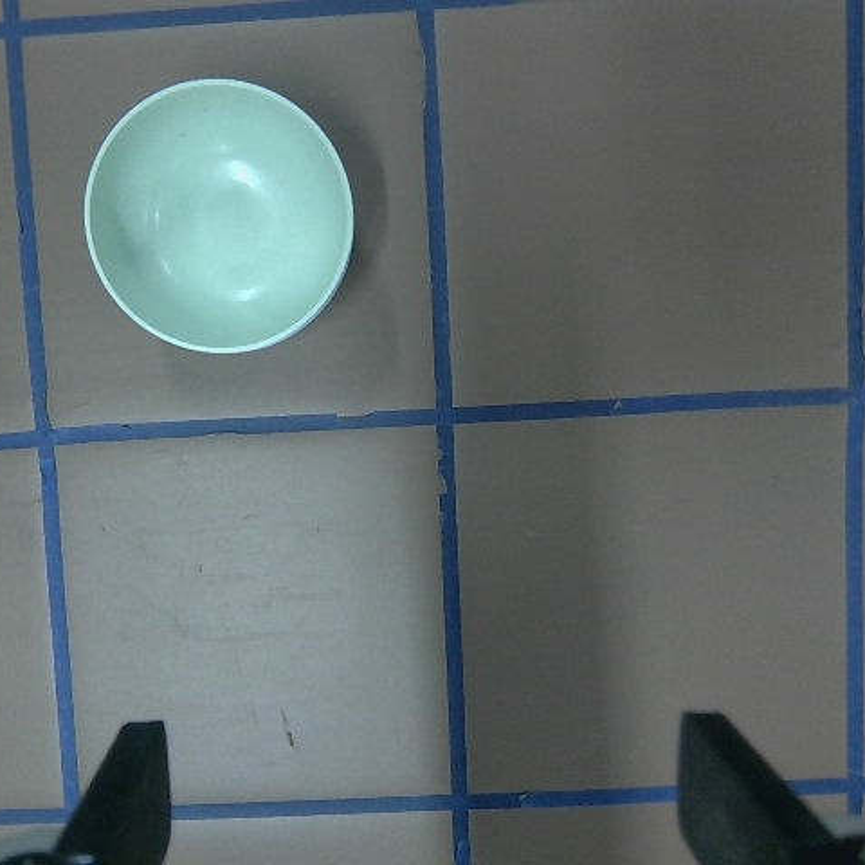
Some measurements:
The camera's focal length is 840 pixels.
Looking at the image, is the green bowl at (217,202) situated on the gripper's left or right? left
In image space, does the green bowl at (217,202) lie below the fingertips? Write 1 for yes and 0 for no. 0
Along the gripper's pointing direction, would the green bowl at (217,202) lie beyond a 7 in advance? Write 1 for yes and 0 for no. 1
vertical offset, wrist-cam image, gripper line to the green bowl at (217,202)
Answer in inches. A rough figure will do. up 6
